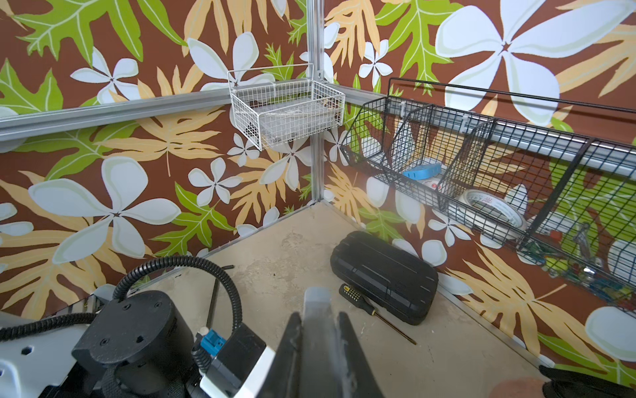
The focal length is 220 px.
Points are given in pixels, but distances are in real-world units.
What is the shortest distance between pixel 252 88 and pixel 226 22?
135mm

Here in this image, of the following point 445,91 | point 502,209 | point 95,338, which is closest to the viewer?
point 95,338

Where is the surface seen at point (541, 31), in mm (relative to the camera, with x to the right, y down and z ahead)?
(317, -219, 314)

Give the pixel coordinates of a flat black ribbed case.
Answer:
(383,276)

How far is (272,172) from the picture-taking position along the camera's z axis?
76.7 centimetres

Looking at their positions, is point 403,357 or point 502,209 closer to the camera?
point 502,209

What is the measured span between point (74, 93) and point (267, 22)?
429mm

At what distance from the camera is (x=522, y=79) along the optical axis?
1.131ft

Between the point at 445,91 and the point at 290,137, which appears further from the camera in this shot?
the point at 290,137

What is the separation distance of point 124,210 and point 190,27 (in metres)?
0.424

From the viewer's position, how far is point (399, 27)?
1.525 ft

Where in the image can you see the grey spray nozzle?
(316,309)

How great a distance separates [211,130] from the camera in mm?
590

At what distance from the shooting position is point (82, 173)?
18.39 inches

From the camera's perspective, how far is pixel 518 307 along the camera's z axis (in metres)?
0.468

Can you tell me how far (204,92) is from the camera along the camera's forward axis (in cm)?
52.5

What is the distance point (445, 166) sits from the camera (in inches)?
18.82

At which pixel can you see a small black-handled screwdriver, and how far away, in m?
(375, 309), 0.530 m

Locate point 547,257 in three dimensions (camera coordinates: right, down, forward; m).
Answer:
(0.295, 0.070, 0.284)

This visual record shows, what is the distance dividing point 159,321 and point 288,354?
0.575 feet
